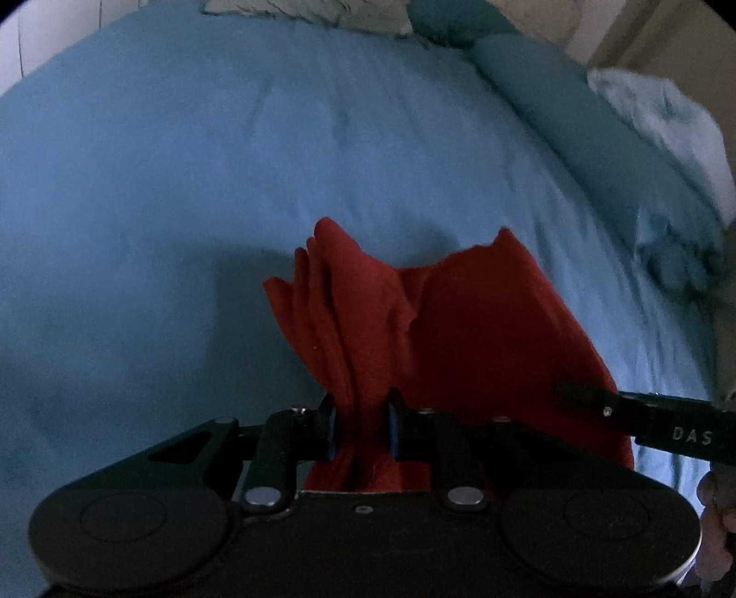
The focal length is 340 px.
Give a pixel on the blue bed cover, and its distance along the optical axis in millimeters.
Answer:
[184, 193], 260 millimeters

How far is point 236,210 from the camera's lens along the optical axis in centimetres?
26.6

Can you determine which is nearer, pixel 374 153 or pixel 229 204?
pixel 229 204

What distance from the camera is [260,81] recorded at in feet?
1.35

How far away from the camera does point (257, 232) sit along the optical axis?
0.858ft

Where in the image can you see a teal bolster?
(575, 120)

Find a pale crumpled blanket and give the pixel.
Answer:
(653, 106)

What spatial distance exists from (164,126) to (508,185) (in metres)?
0.47

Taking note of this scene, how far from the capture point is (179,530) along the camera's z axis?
0.147ft

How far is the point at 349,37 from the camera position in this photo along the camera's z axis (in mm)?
683

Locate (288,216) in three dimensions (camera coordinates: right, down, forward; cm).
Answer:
(-6.8, -8.9, 28.0)

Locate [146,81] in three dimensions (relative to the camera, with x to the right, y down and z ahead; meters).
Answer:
(-0.343, -0.370, 0.346)

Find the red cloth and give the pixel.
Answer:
(465, 331)

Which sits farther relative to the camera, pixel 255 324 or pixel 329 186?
pixel 329 186

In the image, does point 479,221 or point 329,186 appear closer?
point 329,186

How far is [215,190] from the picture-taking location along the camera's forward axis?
27.2cm

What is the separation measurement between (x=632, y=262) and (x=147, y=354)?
0.67 m

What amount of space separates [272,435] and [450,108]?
25.65 inches

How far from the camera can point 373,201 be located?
0.32 m

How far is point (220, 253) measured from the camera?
0.24 metres

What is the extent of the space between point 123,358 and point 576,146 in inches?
30.78
